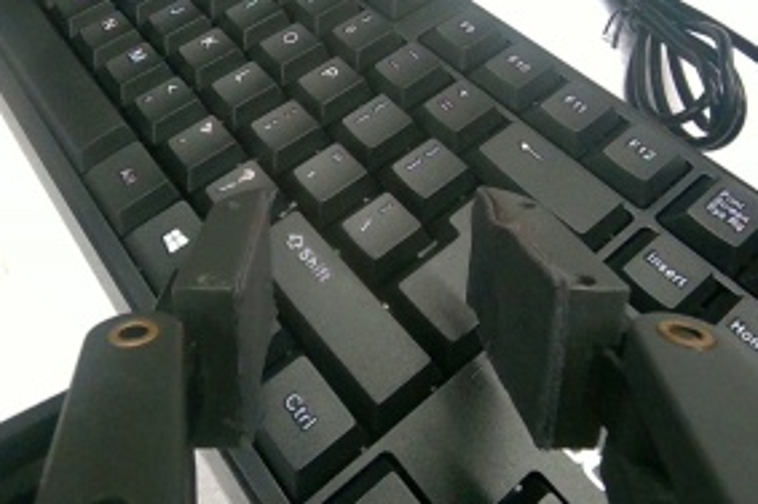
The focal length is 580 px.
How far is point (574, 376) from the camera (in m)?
0.071
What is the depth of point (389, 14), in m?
0.173
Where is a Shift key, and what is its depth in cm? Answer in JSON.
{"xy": [370, 357], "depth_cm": 11.4}
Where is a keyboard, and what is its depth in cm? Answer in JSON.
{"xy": [223, 52], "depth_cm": 16.5}
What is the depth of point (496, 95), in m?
0.152
